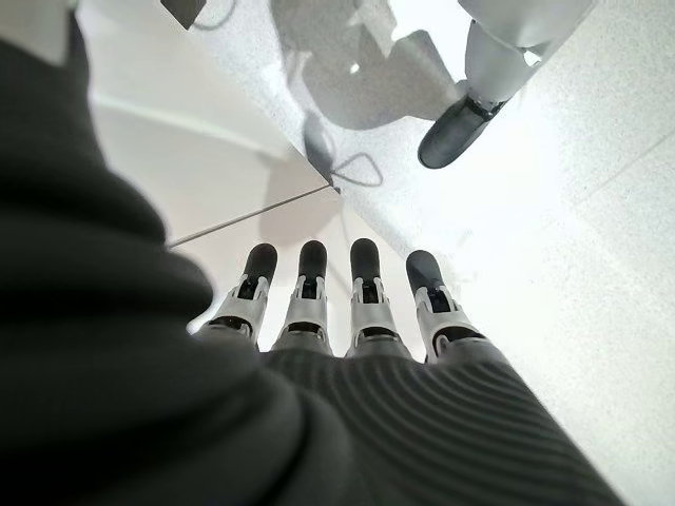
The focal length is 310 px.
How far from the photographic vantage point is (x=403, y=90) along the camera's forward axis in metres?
0.51

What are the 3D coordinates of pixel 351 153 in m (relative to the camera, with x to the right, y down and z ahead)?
(0.074, -0.183, 0.563)

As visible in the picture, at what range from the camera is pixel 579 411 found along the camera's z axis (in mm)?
577

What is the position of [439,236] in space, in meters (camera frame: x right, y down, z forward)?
(0.233, -0.034, 0.564)

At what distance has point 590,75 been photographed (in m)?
0.45

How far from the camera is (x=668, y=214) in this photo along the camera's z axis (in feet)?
1.52

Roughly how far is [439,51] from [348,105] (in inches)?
6.16

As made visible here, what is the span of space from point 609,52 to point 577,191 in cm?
19.9

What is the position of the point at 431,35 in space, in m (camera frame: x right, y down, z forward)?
(0.187, -0.338, 0.479)

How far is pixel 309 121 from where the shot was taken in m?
0.56

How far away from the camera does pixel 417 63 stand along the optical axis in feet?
1.63

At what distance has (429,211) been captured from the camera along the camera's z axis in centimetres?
55.6

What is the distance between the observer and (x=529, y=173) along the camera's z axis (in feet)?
1.65

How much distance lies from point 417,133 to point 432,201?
0.12 m

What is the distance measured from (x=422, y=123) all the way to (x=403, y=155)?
56mm

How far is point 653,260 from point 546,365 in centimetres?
24.2

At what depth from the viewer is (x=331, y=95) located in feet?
1.78

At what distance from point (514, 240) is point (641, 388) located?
1.161 feet
